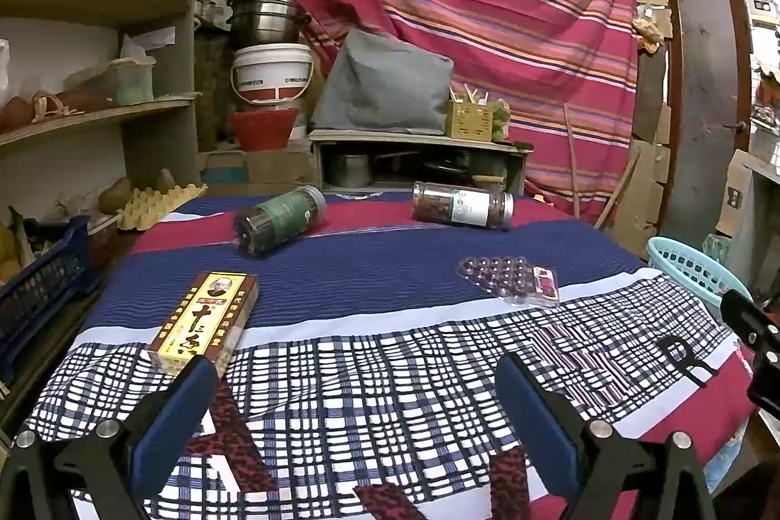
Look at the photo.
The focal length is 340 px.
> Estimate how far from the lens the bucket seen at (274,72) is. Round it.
Roughly 105 cm.
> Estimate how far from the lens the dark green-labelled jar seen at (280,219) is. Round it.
Roughly 40 cm.
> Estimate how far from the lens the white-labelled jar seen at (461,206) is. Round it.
Roughly 46 cm.
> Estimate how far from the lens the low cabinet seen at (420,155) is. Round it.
Roughly 119 cm.
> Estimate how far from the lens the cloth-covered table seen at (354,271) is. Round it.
Roughly 37 cm.
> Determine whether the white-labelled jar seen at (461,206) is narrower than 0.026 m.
Nope.
